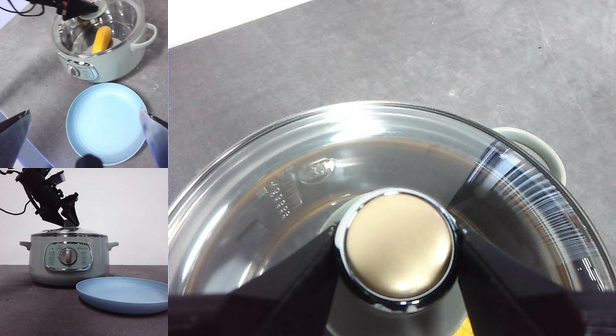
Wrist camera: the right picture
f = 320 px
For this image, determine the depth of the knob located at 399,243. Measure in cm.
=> The depth is 10.4 centimetres.
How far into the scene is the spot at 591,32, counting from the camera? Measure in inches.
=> The depth is 21.0 inches.
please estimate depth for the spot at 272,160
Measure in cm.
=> Looks like 19.6 centimetres.
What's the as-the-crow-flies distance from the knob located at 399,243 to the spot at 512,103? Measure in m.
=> I get 0.377 metres.
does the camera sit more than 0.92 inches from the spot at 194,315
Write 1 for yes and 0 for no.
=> 1
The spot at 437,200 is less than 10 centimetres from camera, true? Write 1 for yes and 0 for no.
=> 0
